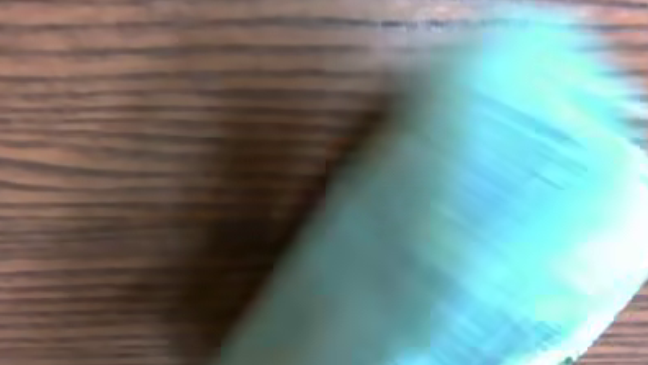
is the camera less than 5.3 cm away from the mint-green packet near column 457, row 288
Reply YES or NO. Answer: NO
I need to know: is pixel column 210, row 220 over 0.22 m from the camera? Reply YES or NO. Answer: NO
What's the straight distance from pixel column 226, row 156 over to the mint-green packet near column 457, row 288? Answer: roughly 6.2 cm
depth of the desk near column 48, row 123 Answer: roughly 12.8 cm
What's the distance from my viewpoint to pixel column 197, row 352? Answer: roughly 13.7 cm
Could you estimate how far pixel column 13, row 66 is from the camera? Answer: roughly 12.6 cm
